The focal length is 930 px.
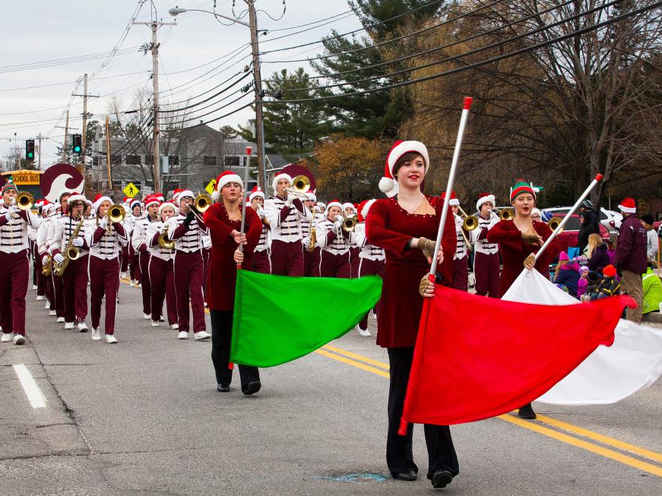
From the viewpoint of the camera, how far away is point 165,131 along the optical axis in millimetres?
70356

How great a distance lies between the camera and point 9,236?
534 inches

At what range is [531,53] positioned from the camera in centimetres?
3296

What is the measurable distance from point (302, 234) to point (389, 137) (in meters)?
42.8

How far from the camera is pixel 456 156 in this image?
5.36 metres

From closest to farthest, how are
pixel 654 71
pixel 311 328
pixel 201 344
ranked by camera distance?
pixel 311 328, pixel 201 344, pixel 654 71

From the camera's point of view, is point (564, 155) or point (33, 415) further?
point (564, 155)

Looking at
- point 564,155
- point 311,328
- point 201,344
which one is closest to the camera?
point 311,328

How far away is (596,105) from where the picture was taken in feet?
105

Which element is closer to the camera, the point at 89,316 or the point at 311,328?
the point at 311,328

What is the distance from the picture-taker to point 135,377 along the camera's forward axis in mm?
10521

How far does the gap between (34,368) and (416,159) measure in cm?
680

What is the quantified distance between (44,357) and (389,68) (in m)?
42.0

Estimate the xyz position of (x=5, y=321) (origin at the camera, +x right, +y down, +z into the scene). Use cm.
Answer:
(-492, 111, 1403)

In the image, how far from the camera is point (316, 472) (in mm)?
6378

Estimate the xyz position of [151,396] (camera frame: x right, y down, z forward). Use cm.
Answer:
(-180, 149, 932)

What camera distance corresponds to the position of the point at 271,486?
19.8 ft

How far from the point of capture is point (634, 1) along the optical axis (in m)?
27.4

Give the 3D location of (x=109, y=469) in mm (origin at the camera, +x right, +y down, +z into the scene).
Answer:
(-1549, 1544, 6486)

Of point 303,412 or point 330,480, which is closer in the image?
point 330,480

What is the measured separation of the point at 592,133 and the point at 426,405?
27532 mm

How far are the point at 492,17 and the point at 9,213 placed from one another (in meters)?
22.8

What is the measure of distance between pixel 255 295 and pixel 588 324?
3.70 meters
